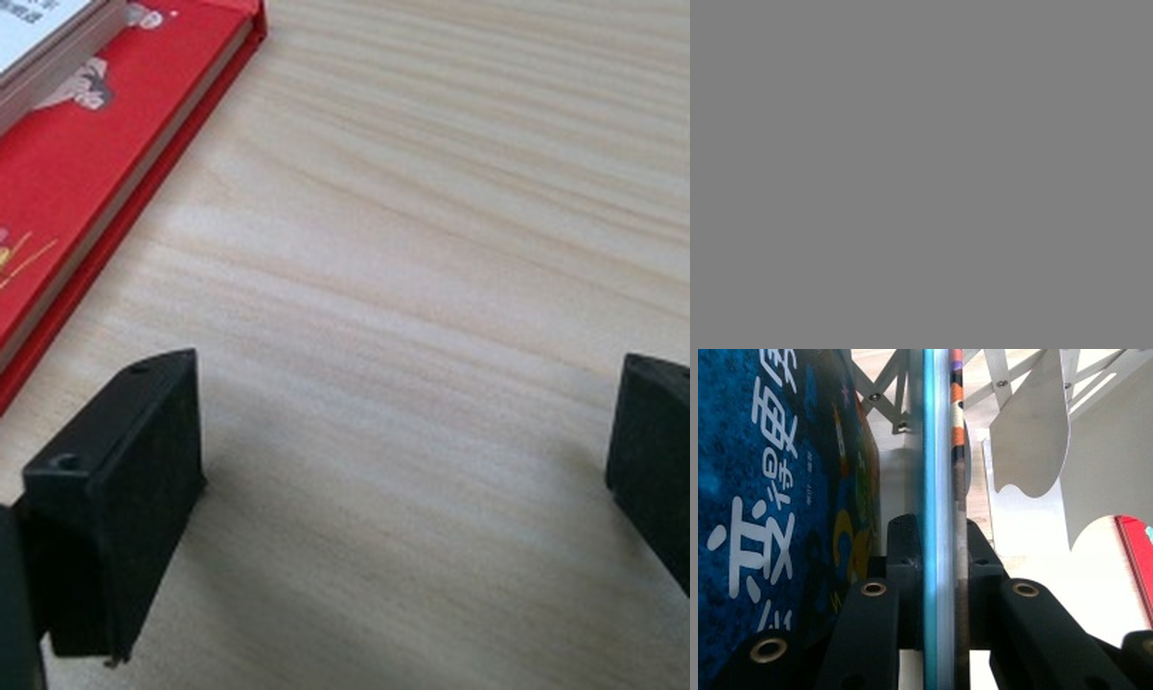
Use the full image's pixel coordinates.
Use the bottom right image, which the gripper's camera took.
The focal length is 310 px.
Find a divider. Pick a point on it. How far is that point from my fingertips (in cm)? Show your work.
Where the fingertips would meet: at (928, 540), depth ≈ 11.4 cm
Divider: at (1028, 427), depth ≈ 24.8 cm
Forward = object depth − fingertip depth = 24.8 − 11.4 = 13.4 cm
Right of the fingertips ≈ 9.2 cm
Down from the fingertips ≈ -8.2 cm
Straight-line distance = √(forward² + right² + down²) = √(13.4² + 9.2² + (-8.2)²) = 18.2 cm
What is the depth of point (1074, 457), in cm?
32.3
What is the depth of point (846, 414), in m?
0.19
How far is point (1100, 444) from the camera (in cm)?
28.5
